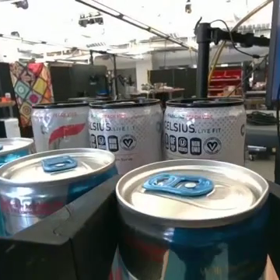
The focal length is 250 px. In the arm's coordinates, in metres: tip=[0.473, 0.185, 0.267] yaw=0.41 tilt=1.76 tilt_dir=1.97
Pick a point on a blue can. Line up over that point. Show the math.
Blue can: pixel (193, 187)
Spot straight below the gripper: (188, 186)
Gap right in the picture ≈ 0.000 m
Gap up in the picture ≈ -0.021 m
Picture right, in the arm's axes = (cos(yaw), sin(yaw)) = (cos(0.41), sin(0.41)) = (0.917, 0.399)
Picture up, in the arm's axes = (-sin(yaw), cos(yaw)) = (-0.399, 0.917)
Move = gap right × picture right + gap up × picture up = 0.000 × (0.917, 0.399) + (-0.021) × (-0.399, 0.917) = (0.008, -0.019) m
New position = tip + move = (0.473, 0.185) + (0.008, -0.019) = (0.481, 0.166) m
Distance to move = √(0.008² + (-0.019)²) = 0.021 m
Lined up before the move (within 0.02 m)? 0.021 ≥ 0.02, so no
